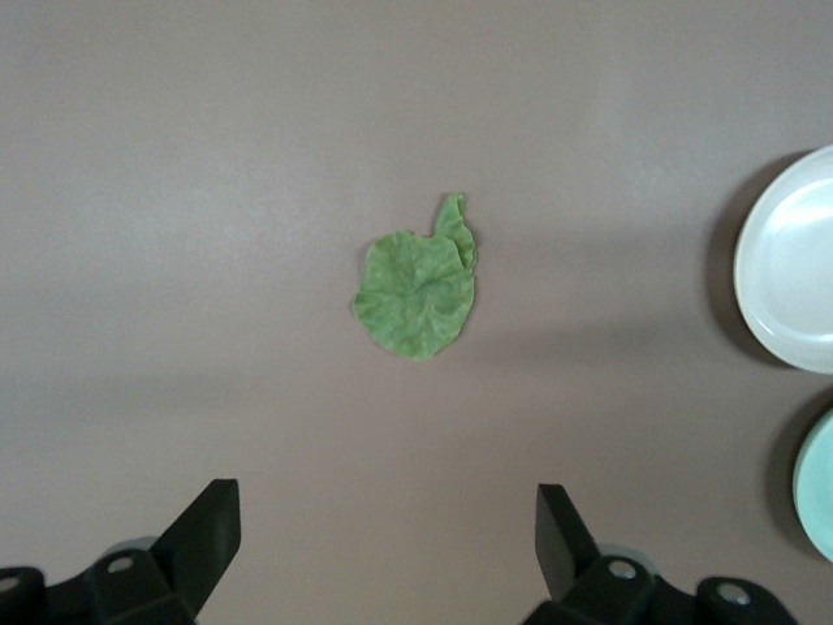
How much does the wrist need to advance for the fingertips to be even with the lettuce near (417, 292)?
Along the gripper's pointing direction, the lettuce near (417, 292) lies ahead of the fingertips by 29.1 centimetres.
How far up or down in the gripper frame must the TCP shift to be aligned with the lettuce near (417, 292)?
The up/down move of the end effector in its own frame that lines it up with the lettuce near (417, 292) is 6.0 centimetres up.
